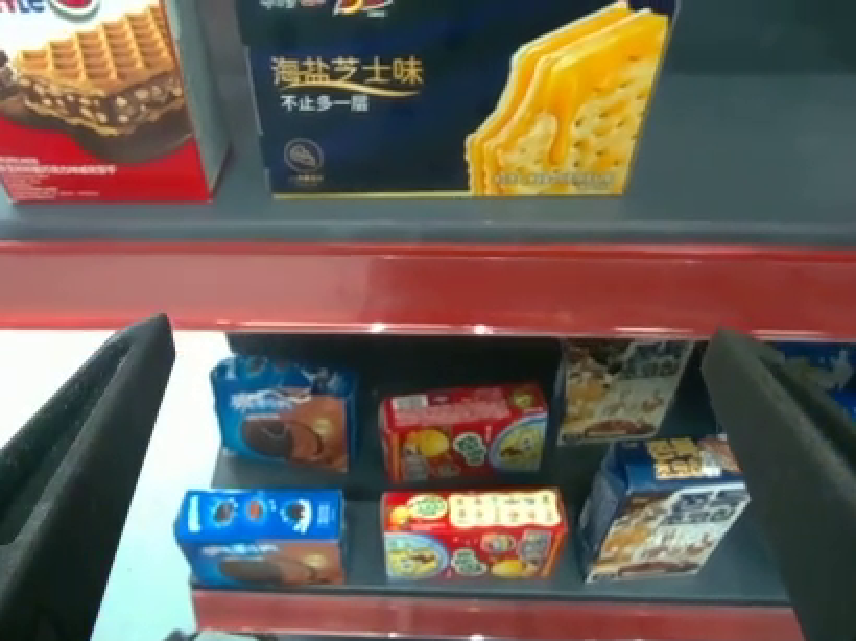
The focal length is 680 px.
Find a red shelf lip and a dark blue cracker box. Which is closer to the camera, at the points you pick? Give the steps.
Red shelf lip: pixel (232, 285), depth ≈ 28.6 cm
Dark blue cracker box: pixel (262, 539), depth ≈ 51.2 cm
Depths: 28.6 < 51.2
Closer: red shelf lip
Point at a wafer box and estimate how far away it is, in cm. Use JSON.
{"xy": [76, 74], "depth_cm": 25.0}
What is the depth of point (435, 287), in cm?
28.4
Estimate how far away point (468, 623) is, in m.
0.570
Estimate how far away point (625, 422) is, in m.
0.638
